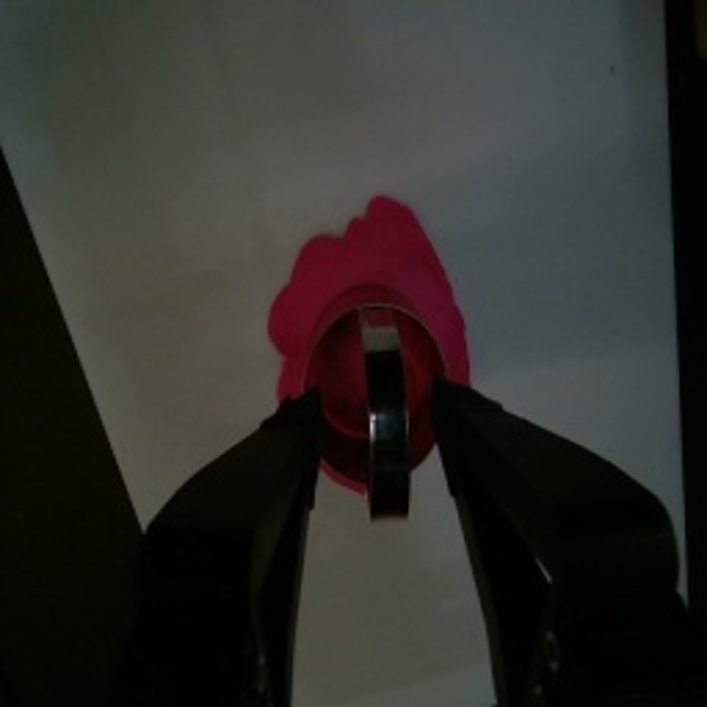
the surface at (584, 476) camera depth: 8.2 cm
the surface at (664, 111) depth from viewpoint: 18.1 cm
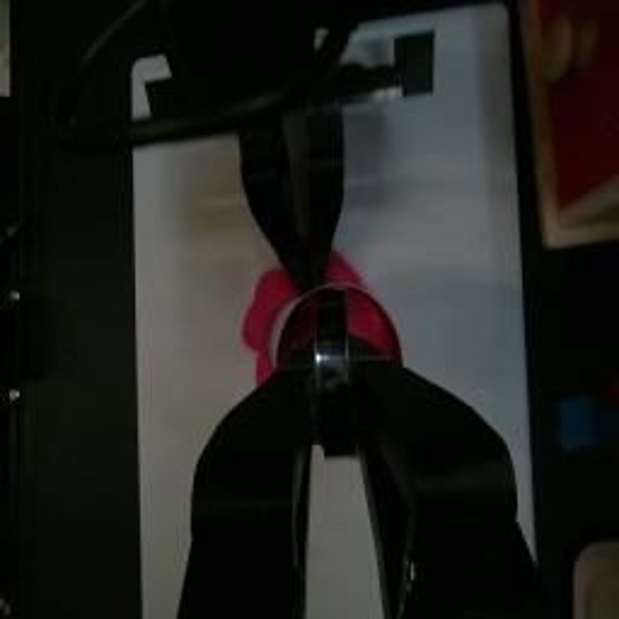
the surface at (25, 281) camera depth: 28.8 cm
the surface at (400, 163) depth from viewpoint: 25.3 cm
